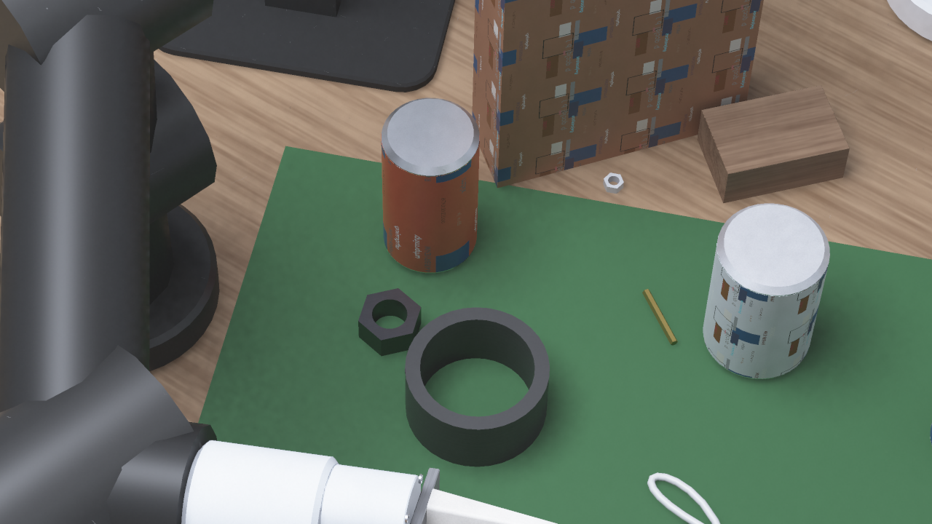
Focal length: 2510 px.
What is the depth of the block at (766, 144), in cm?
178.2
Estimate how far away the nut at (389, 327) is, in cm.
172.6
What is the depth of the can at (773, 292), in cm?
166.6
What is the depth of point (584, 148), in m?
1.799
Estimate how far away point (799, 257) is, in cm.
163.9
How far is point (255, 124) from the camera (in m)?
1.835
